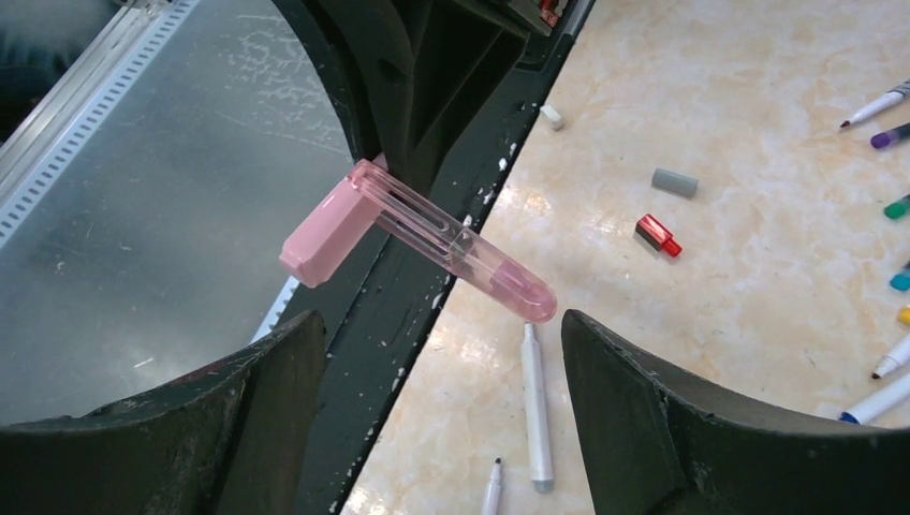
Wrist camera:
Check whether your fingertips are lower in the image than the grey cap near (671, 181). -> Yes.
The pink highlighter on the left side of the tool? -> yes
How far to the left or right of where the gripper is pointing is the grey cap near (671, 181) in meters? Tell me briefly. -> 0.162 metres to the right, roughly.
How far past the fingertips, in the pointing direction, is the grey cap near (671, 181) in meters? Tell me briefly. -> Around 0.181 metres forward.
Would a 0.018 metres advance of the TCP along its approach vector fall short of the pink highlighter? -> yes
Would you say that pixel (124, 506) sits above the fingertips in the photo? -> No.
